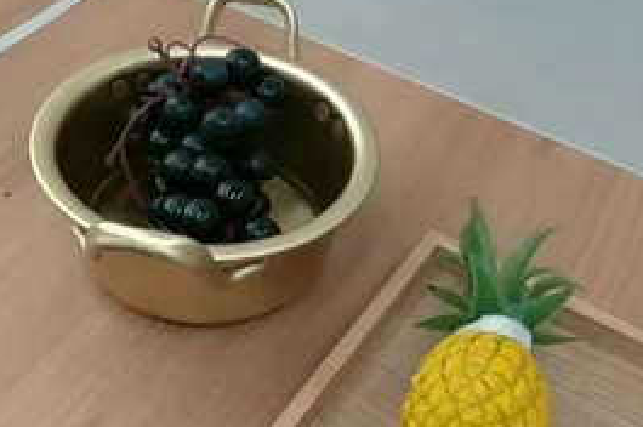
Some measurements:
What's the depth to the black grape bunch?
19 inches
